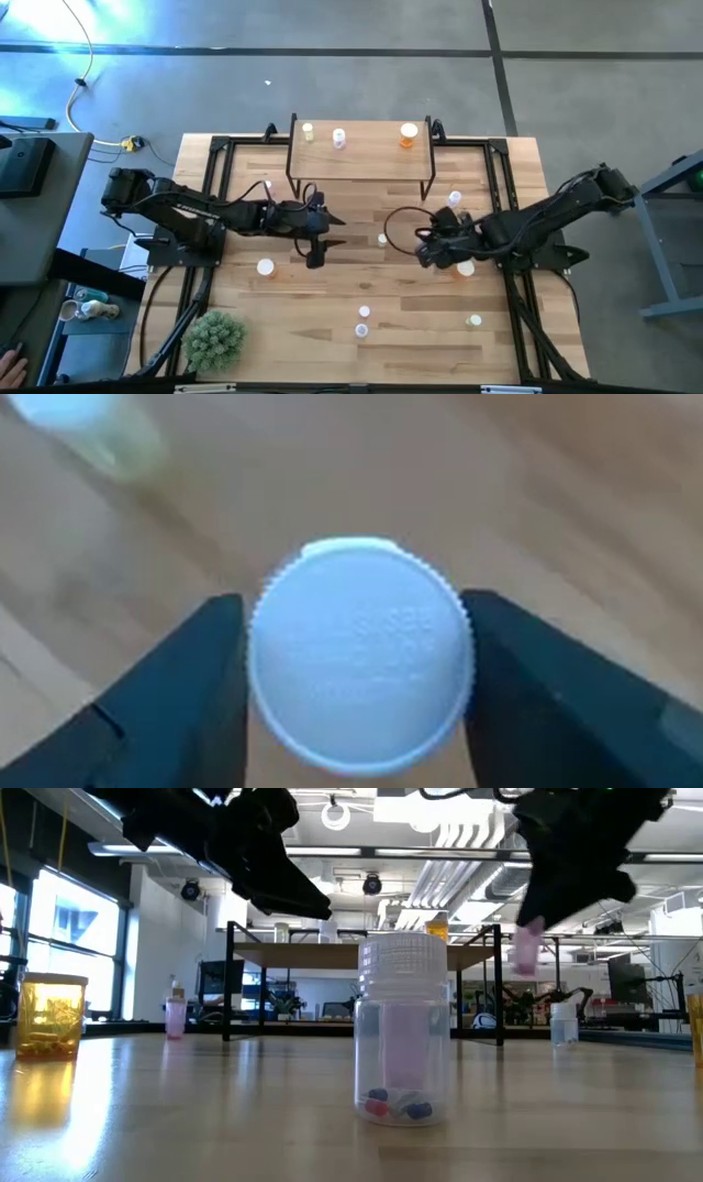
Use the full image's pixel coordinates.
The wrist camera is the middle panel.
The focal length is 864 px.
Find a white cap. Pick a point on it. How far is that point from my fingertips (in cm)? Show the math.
Where the fingertips would meet: pixel (365, 628), depth ≈ 10.9 cm
White cap: pixel (361, 656), depth ≈ 9.4 cm
Forward = object depth - fingertip depth = 9.4 - 10.9 = -1.5 cm
Right of the fingertips ≈ -0.2 cm
Down from the fingertips ≈ 0.1 cm
Total distance = √(forward² + right² + down²) = √((-1.5)² + (-0.2)² + 0.1²) = 1.5 cm
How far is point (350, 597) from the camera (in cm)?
9.6
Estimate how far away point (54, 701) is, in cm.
24.5
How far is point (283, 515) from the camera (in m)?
0.251
